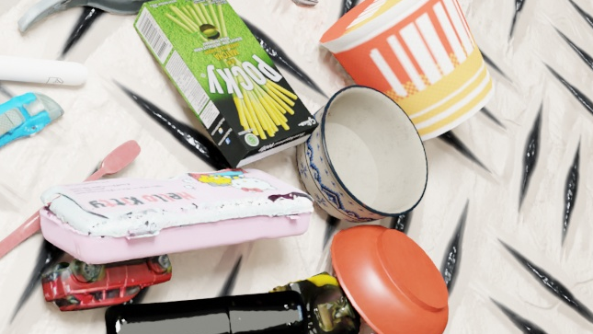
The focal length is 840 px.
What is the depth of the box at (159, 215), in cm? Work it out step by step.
Opposite edges: (40, 231), (306, 193)
Real size ≈ 18.8 cm
Size in pixels = sqrt((306 - 40)^2 + (231 - 193)^2) = 269 px
Distance from the camera = focal length * real size / size in pixels = 840 * 18.8 / 269 = 58.7 cm
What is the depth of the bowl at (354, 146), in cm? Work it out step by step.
Opposite edges: (360, 85), (360, 223)
Real size ≈ 11.7 cm
Size in pixels = 223 - 85 = 138 px
Distance from the camera = focal length * real size / size in pixels = 840 * 11.7 / 138 = 71.2 cm
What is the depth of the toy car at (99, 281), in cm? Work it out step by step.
Opposite edges: (41, 287), (171, 276)
Real size ≈ 8.8 cm
Size in pixels = sqrt((171 - 41)^2 + (287 - 276)^2) = 130 px
Distance from the camera = focal length * real size / size in pixels = 840 * 8.8 / 130 = 56.9 cm
